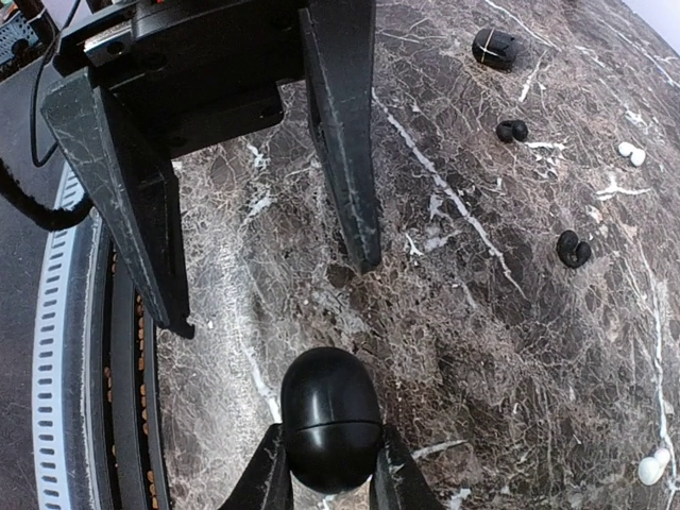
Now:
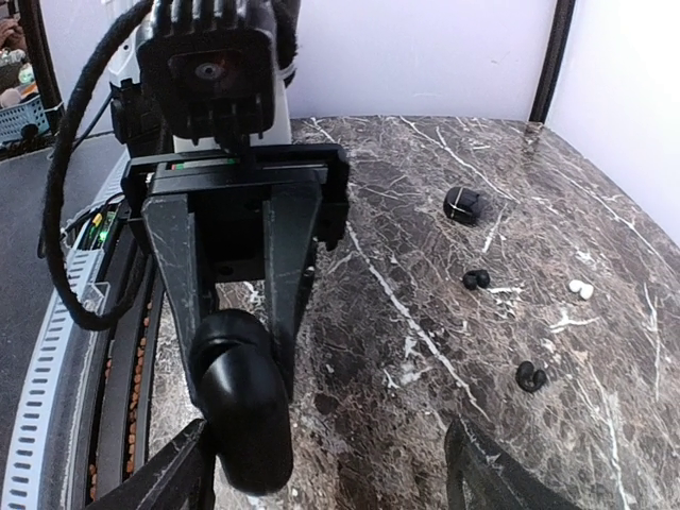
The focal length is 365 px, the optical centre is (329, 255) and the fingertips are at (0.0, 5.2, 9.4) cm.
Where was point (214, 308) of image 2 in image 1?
[170, 193]
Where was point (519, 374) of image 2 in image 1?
[560, 245]
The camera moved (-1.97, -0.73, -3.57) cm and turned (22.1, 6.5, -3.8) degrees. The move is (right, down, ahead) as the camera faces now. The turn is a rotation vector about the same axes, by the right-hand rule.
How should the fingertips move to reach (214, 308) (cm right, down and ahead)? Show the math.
Match in image 1: (170, 193)
Lens distortion: significant, but it mostly cancels in the depth
Corrected for the turn = (170, 193) rotated by (-22.1, -6.5, 3.8) degrees = (117, 324)
Shift in x = 117 − 214 = -97 px
Pixels from centre = 117 − 329 = -212 px
Depth = (focal length × move right − pixels from centre × move ahead) / shift = (365 × (-1.97) − (-212) × (-3.57)) / (-97) = (-719.05 − 756.84) / (-97) = -1475.89 / (-97) = 15.2 cm
Right of the camera ≈ -5.1 cm
Down from the camera ≈ 2.3 cm
From the fingertips = (right, down, depth) − fingertips = (-5.1, 2.3, 15.2) − (0.0, 5.2, 9.4) = (-5.1, -2.9, 5.8) cm
Between the fingers? no
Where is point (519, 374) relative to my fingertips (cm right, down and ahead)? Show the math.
Match in image 1: (560, 245)
Lens distortion: too large to triangulate
Estimated depth ≈ 25.0 cm
Right of the camera ≈ 14.9 cm
Down from the camera ≈ 9.3 cm
From the fingertips = (right, down, depth) − fingertips = (14.9, 9.3, 25.0) − (0.0, 5.2, 9.4) = (14.9, 4.1, 15.6) cm
Between the fingers? no
